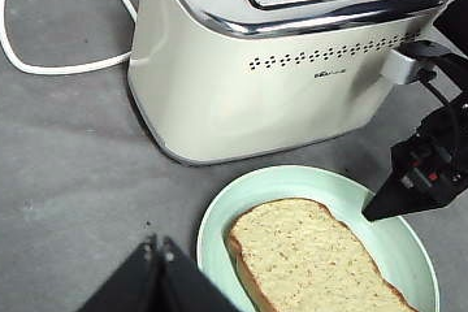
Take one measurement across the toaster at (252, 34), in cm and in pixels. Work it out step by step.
Real size: about 24.6 cm
Edge pixels: (133, 41), (424, 26)
Size in the image = sqrt((424 - 133)^2 + (41 - 26)^2) = 291 px
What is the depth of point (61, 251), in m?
0.484
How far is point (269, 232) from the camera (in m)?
0.498
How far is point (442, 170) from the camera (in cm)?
45.0
